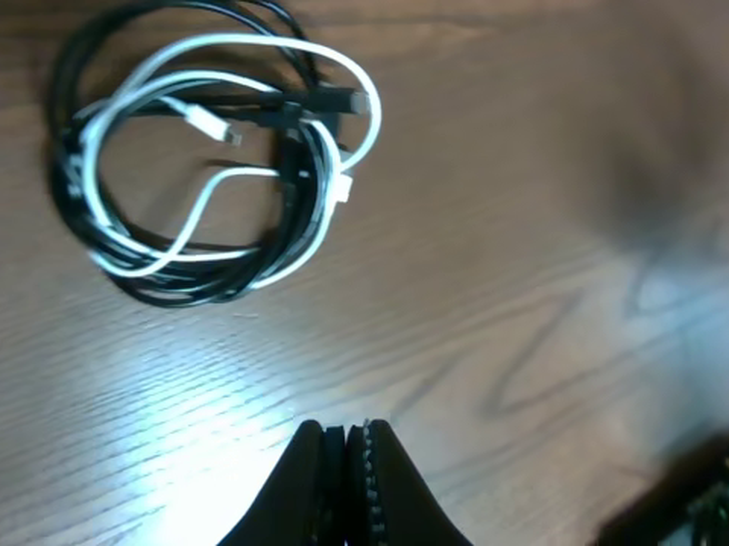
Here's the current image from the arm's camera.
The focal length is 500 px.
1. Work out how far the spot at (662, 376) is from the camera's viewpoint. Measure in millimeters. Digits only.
400
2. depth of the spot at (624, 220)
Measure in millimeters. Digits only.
361
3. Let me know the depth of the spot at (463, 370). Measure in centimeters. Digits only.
31.4
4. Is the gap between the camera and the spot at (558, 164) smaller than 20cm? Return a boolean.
false
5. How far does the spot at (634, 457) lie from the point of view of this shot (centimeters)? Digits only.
39.7
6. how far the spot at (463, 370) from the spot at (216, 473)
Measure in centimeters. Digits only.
15.8
